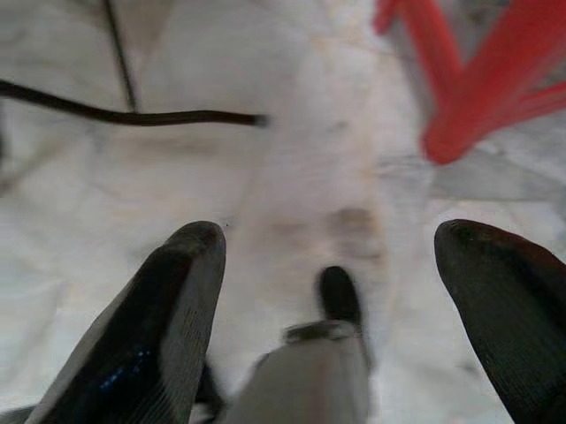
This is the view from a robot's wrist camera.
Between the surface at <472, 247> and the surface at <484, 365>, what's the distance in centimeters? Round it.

About 3 centimeters.

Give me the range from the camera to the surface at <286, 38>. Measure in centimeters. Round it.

About 79 centimeters.

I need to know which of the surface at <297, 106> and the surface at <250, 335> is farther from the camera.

The surface at <297, 106>.

